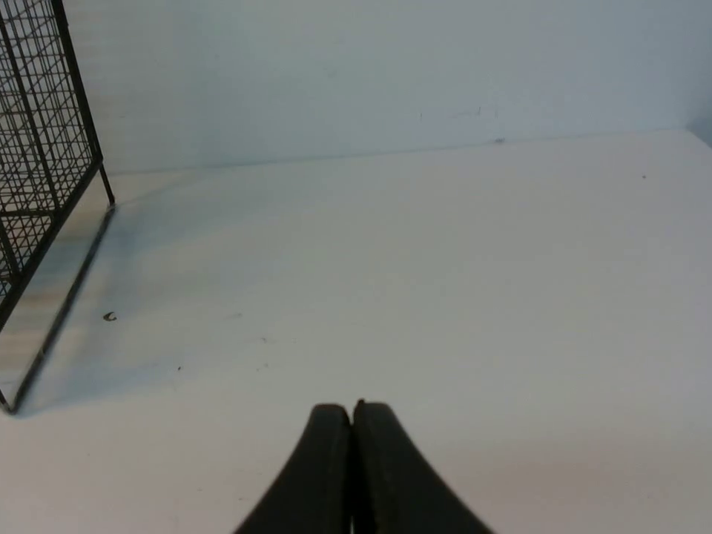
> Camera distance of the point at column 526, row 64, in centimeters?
The point at column 526, row 64 has a depth from the camera of 55.6 centimeters.
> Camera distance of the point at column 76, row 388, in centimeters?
The point at column 76, row 388 has a depth from the camera of 35.1 centimeters.
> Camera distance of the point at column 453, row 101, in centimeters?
The point at column 453, row 101 has a depth from the camera of 56.9 centimeters.
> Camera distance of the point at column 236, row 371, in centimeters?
The point at column 236, row 371 has a depth from the camera of 36.1 centimeters.
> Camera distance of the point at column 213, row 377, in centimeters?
The point at column 213, row 377 has a depth from the camera of 35.8 centimeters.
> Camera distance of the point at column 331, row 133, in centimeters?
The point at column 331, row 133 has a depth from the camera of 57.6 centimeters.
